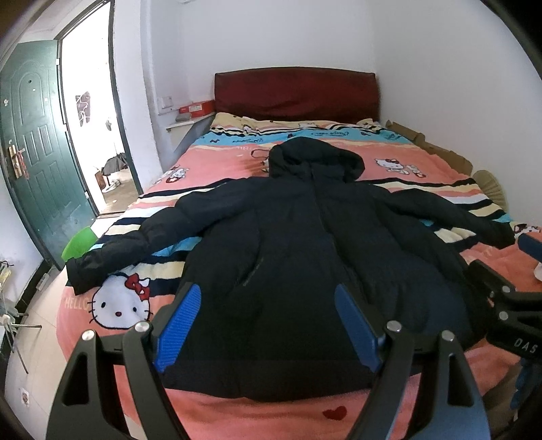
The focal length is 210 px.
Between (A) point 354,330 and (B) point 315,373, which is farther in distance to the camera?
(B) point 315,373

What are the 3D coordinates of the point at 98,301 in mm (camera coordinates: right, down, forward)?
(-327, 140, 281)

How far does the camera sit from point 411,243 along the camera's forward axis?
341 millimetres

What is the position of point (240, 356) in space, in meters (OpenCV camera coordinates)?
(-0.031, 0.139, 0.194)

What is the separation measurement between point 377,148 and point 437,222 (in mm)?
809

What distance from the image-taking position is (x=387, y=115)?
1.43 meters

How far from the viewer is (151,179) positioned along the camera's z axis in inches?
54.16

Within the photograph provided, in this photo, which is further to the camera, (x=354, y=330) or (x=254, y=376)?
(x=254, y=376)

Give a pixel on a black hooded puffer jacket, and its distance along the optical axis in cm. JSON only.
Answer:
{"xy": [305, 258], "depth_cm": 32.0}

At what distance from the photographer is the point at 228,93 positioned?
1.50 m

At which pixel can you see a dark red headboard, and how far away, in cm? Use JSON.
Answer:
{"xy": [294, 91], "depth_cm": 147.7}

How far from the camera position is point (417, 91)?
0.90 meters

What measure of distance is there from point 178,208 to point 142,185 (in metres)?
1.25

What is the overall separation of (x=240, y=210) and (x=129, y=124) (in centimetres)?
130.7

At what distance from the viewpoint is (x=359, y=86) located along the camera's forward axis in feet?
4.61

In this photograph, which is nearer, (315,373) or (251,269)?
(315,373)

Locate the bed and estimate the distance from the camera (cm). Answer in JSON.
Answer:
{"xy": [210, 161], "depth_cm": 91.9}

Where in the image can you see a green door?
[34,152]

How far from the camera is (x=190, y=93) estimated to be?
1.57 m

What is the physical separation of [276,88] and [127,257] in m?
1.70

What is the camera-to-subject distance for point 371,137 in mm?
1193
